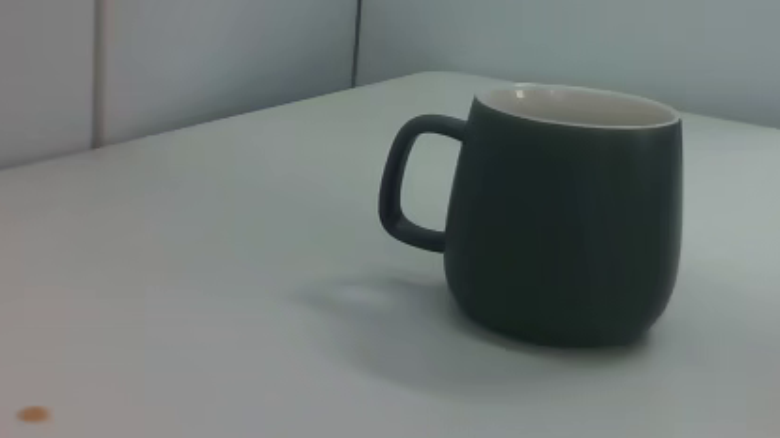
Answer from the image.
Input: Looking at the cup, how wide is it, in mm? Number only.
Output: 126
